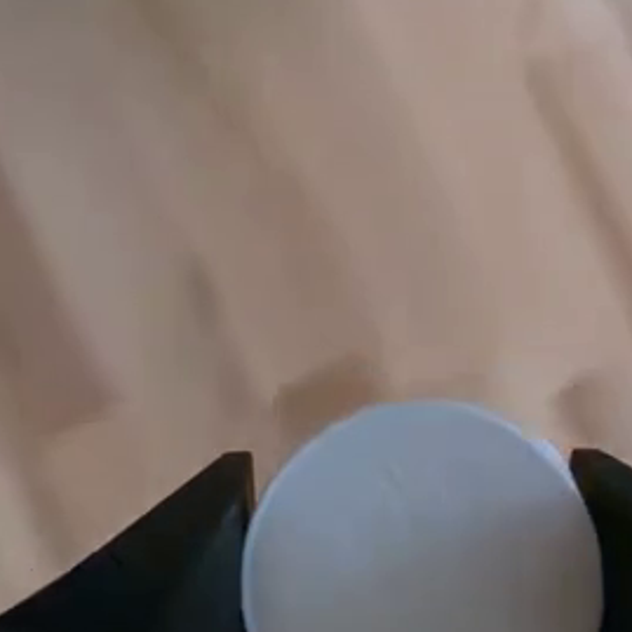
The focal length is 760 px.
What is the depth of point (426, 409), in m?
0.092
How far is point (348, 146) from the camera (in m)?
0.263
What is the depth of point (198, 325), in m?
0.253
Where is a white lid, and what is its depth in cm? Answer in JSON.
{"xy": [419, 546], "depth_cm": 8.8}
